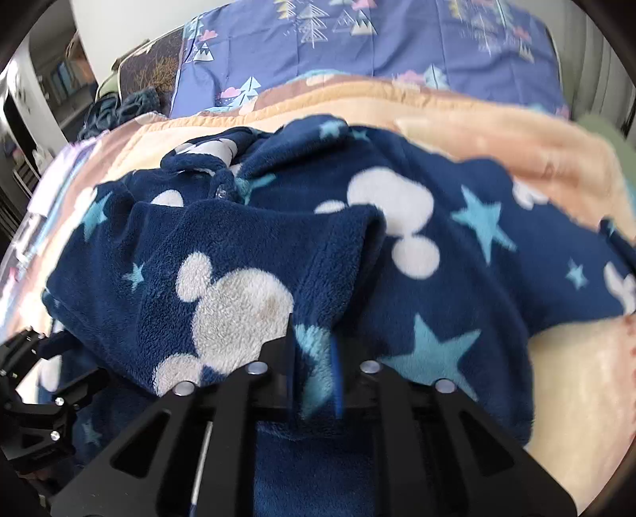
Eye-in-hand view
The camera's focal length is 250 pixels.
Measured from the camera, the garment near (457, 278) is 118 mm away.
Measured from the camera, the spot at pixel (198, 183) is 192 mm away.
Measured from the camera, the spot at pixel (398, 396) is 61 mm away.
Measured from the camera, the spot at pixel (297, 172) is 184 mm away.
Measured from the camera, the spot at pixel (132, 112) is 635 mm away.
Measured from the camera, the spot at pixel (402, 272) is 132 mm away.
